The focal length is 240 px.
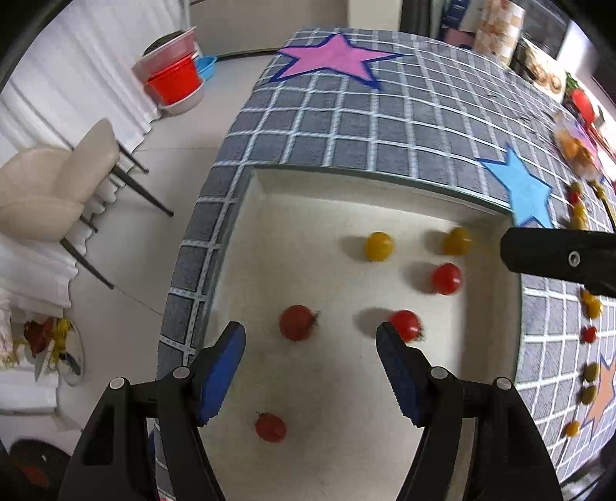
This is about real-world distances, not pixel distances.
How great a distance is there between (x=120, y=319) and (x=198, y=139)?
915 mm

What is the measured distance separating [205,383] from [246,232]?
124 mm

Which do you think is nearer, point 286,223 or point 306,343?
point 306,343

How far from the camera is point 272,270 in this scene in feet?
0.551

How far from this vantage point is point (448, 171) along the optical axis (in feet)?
0.601

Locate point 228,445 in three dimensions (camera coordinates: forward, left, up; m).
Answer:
(0.130, 0.060, -0.136)

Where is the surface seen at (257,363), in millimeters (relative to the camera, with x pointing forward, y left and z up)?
(149, 36, -69)

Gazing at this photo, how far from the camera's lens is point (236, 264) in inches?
6.50

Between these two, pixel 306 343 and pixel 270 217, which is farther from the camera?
pixel 270 217

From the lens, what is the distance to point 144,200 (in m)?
0.900

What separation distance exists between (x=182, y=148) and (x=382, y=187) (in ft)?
3.885

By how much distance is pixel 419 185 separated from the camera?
147mm

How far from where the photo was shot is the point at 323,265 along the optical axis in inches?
6.52

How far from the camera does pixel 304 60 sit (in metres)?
0.261

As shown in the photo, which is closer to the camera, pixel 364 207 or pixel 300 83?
pixel 364 207

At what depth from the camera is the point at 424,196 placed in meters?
0.154

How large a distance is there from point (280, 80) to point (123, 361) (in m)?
1.072
